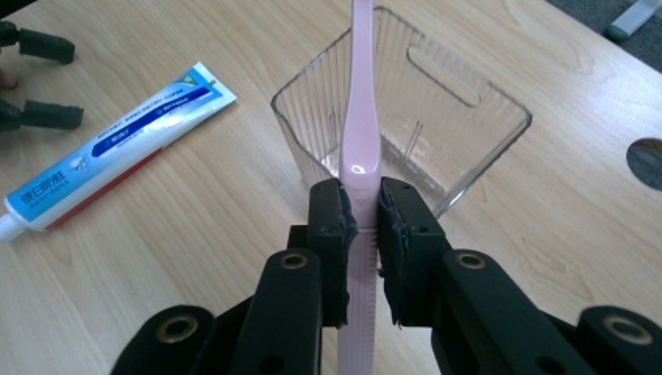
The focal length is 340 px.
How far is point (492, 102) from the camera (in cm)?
18.7
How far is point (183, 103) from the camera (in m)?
0.299
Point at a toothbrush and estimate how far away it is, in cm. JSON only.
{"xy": [361, 346], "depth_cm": 10.1}
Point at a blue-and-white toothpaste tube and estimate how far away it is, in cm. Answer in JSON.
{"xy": [44, 202], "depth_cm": 25.6}
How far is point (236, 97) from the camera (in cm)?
31.2
